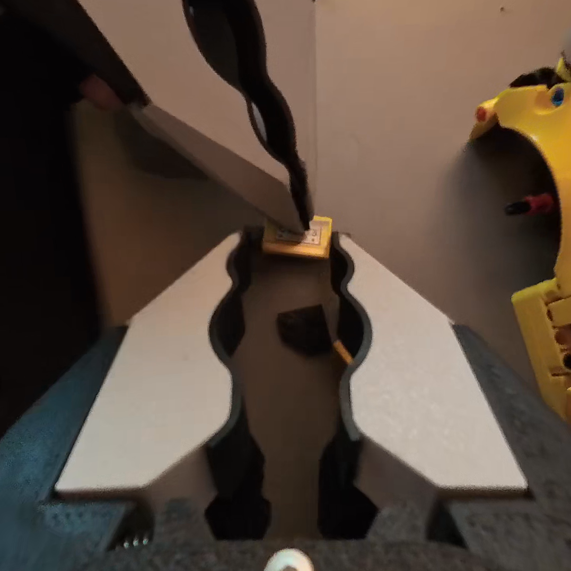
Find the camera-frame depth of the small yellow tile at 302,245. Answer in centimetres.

15.1

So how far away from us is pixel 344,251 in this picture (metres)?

0.121

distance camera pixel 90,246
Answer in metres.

0.154

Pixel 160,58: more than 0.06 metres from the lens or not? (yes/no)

yes

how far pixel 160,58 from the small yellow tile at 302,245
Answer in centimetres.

7.2

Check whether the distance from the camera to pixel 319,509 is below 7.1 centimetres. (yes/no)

no

